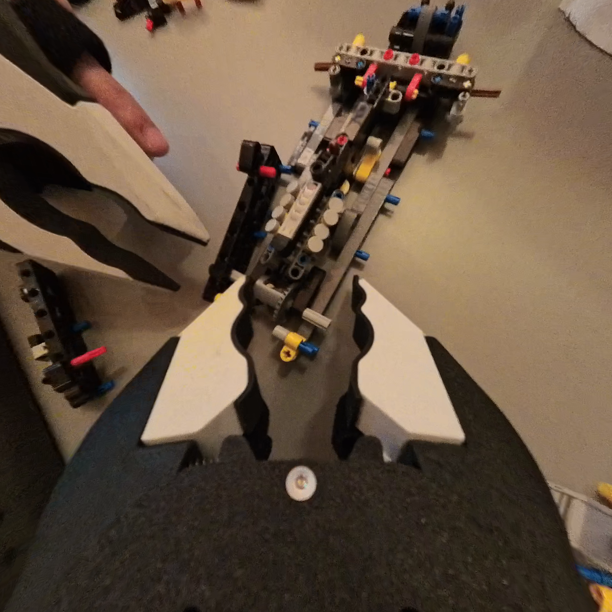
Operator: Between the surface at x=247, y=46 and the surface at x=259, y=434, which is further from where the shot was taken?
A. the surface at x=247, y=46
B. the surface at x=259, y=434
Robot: A
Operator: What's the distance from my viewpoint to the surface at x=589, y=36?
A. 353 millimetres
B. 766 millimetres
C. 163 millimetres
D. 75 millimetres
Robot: C
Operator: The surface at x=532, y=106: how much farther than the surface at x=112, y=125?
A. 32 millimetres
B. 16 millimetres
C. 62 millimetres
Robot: C
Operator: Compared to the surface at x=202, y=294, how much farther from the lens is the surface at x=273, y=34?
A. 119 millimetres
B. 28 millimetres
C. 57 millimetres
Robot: B
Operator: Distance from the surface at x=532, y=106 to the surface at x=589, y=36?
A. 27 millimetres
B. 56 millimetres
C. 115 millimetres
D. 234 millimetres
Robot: B
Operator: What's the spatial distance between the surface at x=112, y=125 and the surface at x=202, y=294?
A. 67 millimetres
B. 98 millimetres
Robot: B
